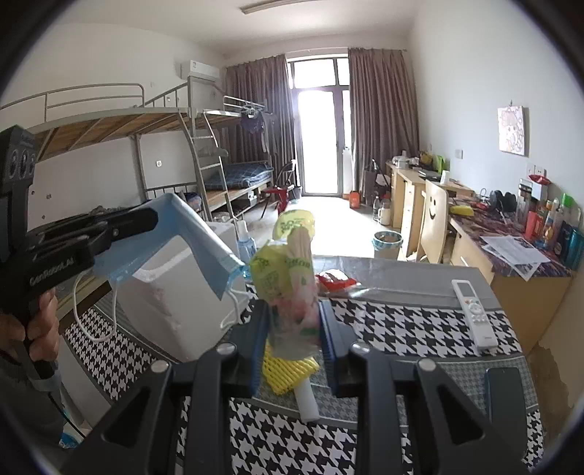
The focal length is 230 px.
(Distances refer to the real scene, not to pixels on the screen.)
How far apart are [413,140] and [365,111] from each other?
35.43 inches

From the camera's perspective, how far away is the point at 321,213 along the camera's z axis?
3169mm

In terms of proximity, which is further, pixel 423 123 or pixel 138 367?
pixel 423 123

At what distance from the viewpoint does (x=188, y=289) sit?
0.257 m

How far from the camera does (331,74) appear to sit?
9.710 ft

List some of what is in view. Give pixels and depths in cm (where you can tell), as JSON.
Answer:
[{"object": "dark phone", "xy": [506, 395]}, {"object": "red packet", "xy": [334, 280], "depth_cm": 42.2}, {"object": "box", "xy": [175, 303], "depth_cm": 23.7}, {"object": "remote", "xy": [475, 314], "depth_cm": 28.7}, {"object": "white tube", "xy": [307, 398], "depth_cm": 22.7}]

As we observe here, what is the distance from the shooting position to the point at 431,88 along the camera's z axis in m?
1.863

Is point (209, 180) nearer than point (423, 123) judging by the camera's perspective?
No

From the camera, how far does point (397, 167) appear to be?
7.766 feet

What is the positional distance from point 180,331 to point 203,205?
2059mm

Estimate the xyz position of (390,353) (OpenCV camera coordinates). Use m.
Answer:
(0.144, 0.154, 0.283)

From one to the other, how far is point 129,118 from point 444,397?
2.100 metres

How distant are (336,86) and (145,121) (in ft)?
10.064

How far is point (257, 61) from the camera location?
293.9 centimetres

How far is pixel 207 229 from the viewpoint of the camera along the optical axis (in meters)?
0.159

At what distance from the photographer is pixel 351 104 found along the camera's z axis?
296.5 centimetres

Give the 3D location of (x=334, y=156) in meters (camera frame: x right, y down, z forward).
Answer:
(0.726, -1.614, 3.628)

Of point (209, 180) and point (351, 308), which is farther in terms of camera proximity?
point (209, 180)
